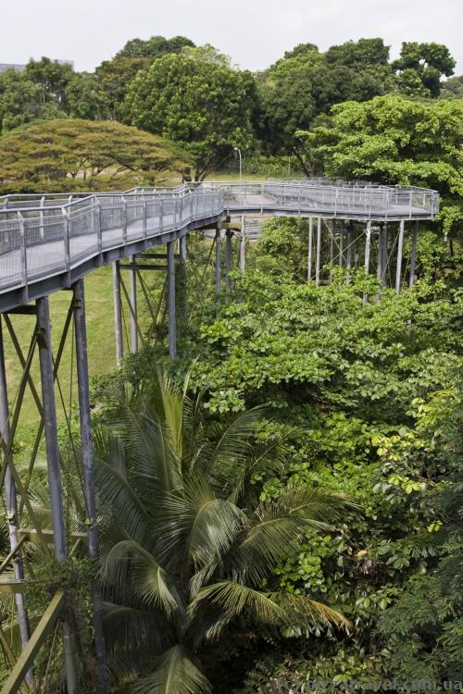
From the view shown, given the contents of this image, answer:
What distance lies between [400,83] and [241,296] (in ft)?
177

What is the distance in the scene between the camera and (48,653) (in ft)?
29.1

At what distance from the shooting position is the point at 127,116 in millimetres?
50156

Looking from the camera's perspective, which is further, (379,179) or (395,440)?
(379,179)

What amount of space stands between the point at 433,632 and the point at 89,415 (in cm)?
508

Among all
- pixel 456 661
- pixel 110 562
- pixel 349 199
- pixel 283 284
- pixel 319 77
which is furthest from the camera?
pixel 319 77

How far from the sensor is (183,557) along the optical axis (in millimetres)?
9805

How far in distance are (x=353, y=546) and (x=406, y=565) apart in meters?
1.21

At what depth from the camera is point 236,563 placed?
31.8 ft

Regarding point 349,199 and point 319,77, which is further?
point 319,77

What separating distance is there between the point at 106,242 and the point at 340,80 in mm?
45613

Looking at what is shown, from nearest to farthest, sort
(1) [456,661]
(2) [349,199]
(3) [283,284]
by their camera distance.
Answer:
(1) [456,661] → (3) [283,284] → (2) [349,199]

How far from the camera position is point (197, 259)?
2973 cm

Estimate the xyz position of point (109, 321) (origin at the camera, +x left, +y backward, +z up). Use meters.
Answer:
(5.67, -31.78, 1.18)

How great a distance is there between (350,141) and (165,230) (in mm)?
17843

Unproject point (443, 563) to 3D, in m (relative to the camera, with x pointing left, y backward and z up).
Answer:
(-2.43, -7.83, -2.48)

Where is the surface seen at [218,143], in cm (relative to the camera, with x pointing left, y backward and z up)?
(93, -4738, 1410)

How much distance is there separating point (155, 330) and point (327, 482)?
28.5 ft

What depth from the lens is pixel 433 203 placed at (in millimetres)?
26156

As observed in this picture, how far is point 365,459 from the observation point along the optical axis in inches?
460

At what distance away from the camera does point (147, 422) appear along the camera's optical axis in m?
10.7

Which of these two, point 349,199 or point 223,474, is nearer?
point 223,474

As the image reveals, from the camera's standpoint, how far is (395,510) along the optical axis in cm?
1011
